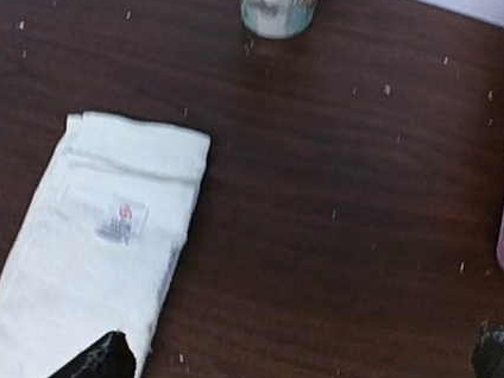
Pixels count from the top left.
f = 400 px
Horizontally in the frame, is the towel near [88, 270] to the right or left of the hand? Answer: left
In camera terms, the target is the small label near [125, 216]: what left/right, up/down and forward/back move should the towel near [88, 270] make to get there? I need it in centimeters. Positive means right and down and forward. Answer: (+2.1, -3.4, +2.2)
